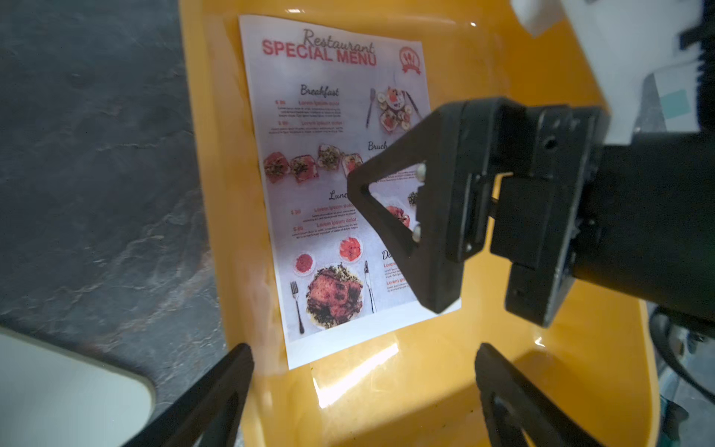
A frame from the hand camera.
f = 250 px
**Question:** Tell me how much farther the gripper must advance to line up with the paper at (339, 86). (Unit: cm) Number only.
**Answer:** 14.3

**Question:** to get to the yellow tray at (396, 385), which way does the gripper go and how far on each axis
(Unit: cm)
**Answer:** right by 2.7, down by 10.3, forward by 5.2

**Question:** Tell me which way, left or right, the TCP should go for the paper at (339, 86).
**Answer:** left

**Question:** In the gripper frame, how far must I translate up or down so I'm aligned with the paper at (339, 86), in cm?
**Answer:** up by 8.5

